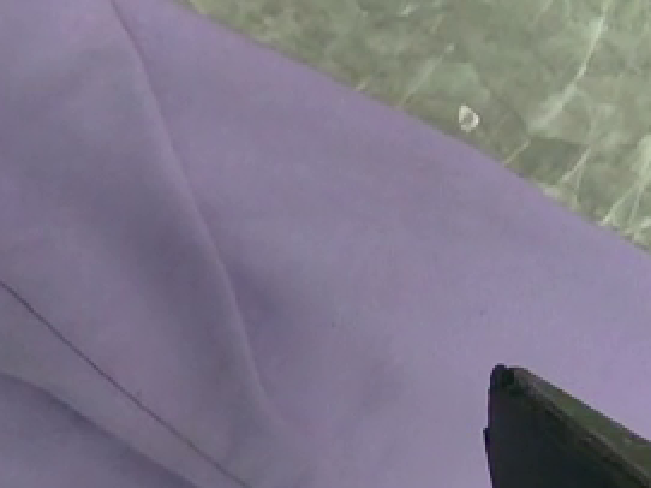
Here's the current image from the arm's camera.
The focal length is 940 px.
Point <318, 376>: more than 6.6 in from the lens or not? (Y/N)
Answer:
Y.
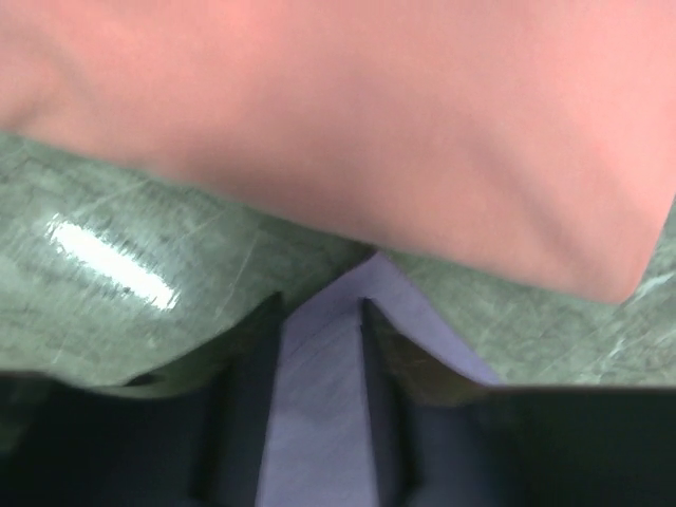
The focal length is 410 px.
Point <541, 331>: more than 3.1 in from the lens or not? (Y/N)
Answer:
Y.
